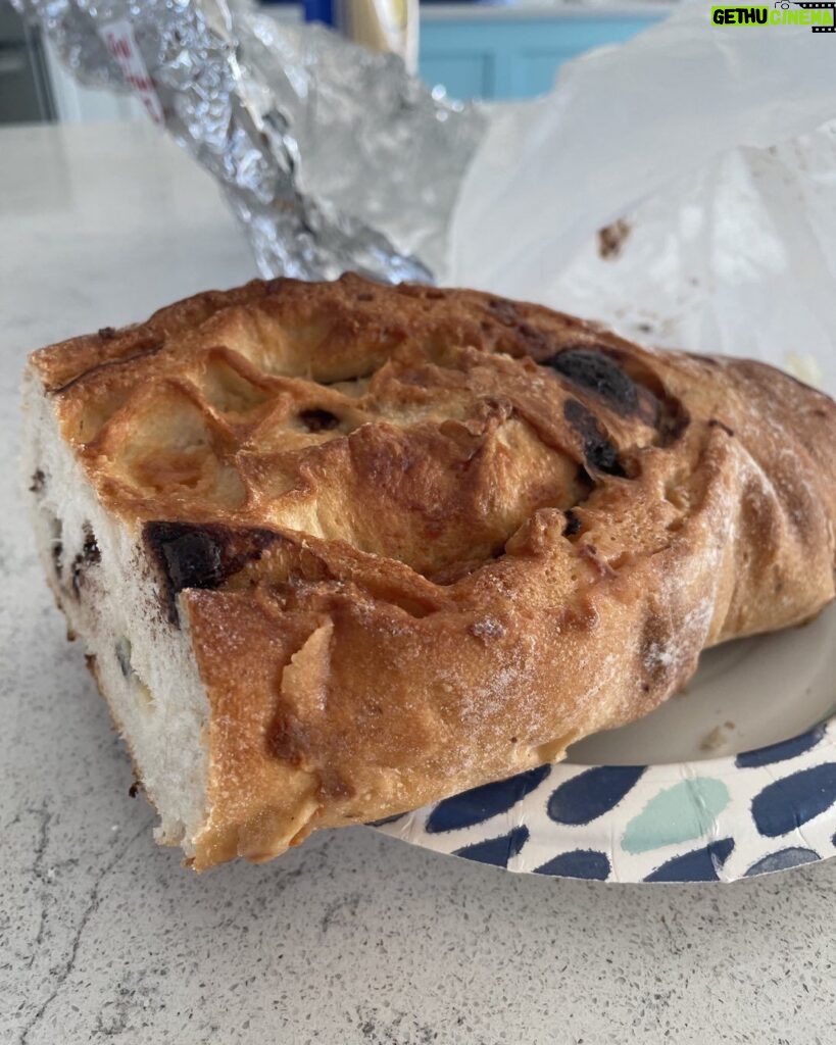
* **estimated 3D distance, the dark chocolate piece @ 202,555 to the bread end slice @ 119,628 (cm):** 3.7
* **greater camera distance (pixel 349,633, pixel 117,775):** pixel 117,775
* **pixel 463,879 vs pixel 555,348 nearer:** pixel 463,879
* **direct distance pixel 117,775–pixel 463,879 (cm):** 8.9
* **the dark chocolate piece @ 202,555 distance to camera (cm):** 27.6
